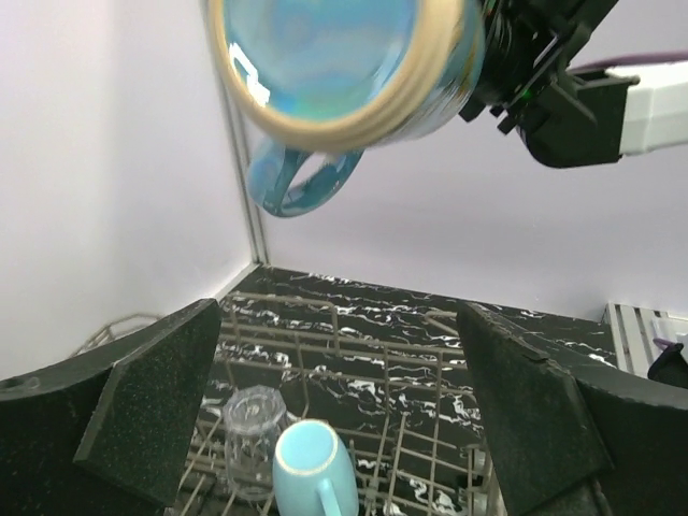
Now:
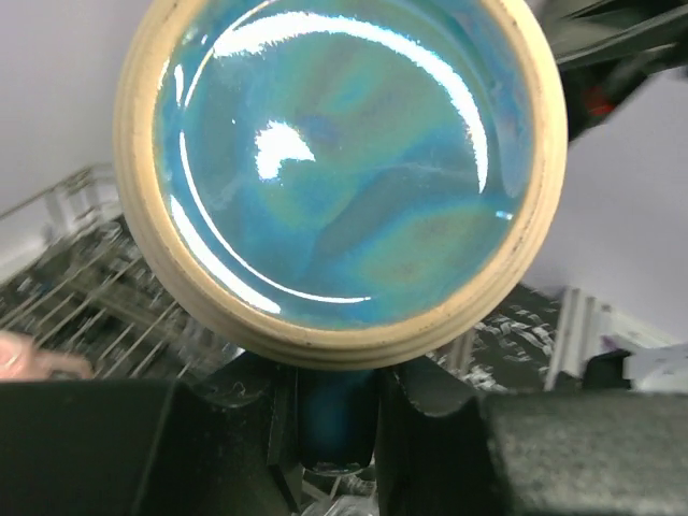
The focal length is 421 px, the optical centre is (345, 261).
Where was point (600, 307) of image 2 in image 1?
[653, 315]
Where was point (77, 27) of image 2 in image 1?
[82, 212]
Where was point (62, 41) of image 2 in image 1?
[71, 227]
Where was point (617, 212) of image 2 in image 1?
[618, 215]
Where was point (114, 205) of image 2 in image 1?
hidden
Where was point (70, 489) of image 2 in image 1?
on the gripper
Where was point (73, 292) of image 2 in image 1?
hidden
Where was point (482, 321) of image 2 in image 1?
hidden
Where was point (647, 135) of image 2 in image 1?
hidden
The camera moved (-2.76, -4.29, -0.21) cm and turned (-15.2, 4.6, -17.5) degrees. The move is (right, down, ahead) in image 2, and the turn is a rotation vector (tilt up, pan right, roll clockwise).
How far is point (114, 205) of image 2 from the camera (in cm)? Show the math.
In image 1: hidden, so can't triangulate
Estimated depth ≈ 67.4 cm
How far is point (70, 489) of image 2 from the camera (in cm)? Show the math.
In image 1: it moves with the camera, so can't triangulate
Estimated depth ≈ 2.9 cm
